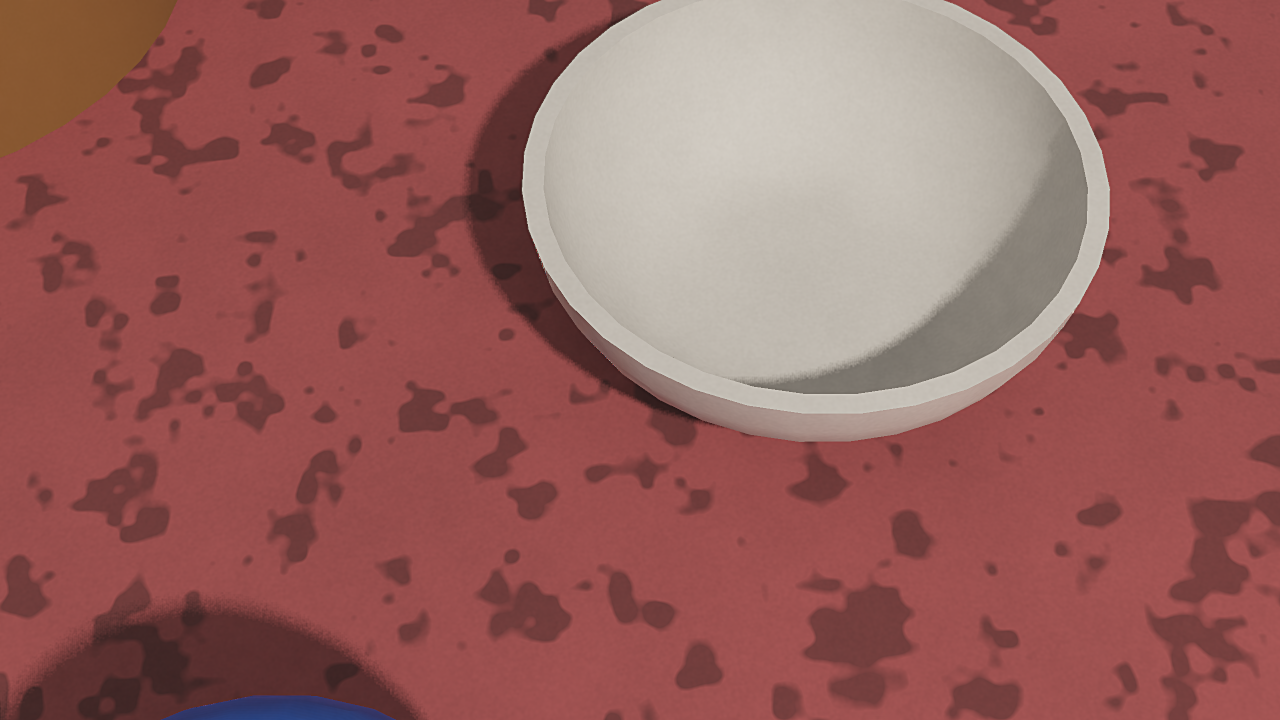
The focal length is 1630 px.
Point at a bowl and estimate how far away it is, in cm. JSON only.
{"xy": [815, 209], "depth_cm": 25.7}
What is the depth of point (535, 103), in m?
0.276
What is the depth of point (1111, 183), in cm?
26.4
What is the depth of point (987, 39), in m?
0.243
